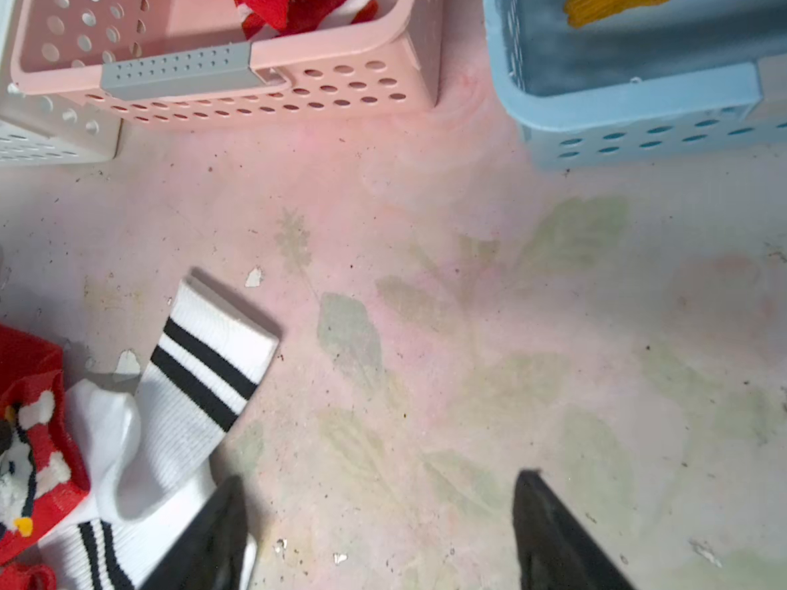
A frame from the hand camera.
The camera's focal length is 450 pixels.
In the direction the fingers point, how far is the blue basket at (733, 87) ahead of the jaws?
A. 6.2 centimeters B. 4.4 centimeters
A
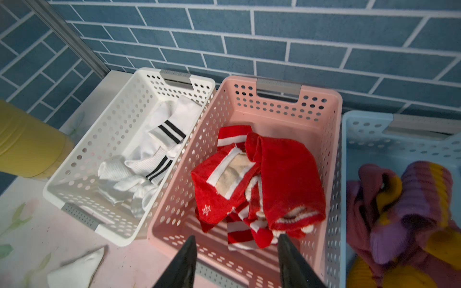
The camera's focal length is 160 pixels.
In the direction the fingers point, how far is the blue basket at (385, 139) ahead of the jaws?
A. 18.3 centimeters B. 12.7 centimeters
A
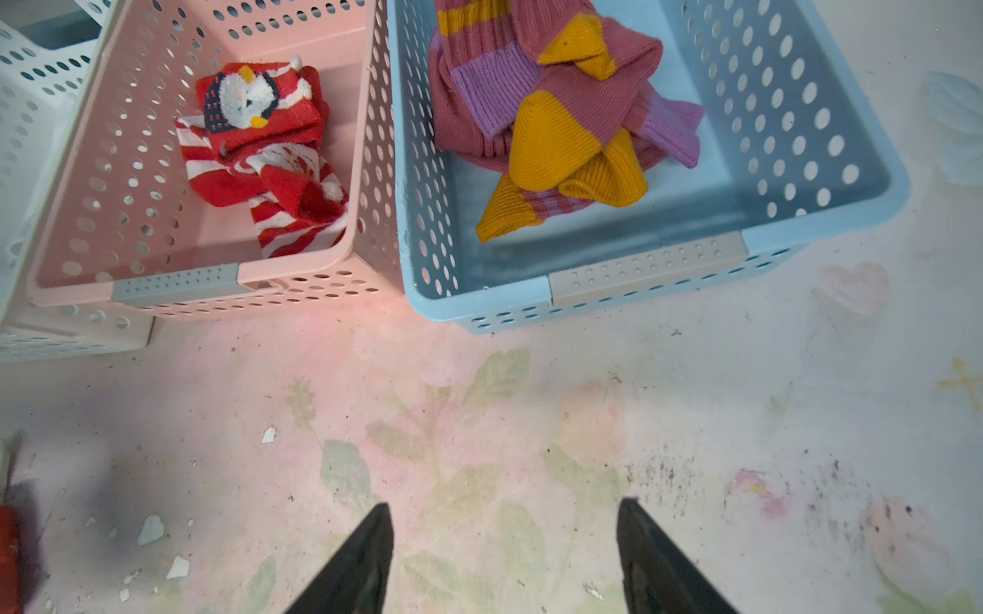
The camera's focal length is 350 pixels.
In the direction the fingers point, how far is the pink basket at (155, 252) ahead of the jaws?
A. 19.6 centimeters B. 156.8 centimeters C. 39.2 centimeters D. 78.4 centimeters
A
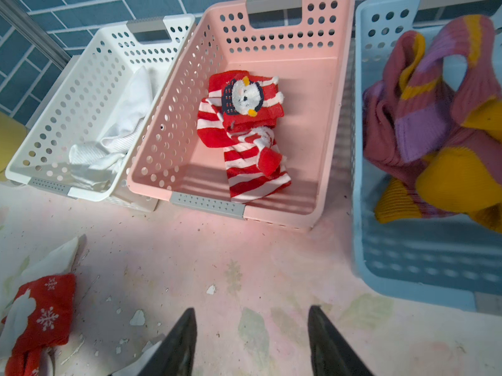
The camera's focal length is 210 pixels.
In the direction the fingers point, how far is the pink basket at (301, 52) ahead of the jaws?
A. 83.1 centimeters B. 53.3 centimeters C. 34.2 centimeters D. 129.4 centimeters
C
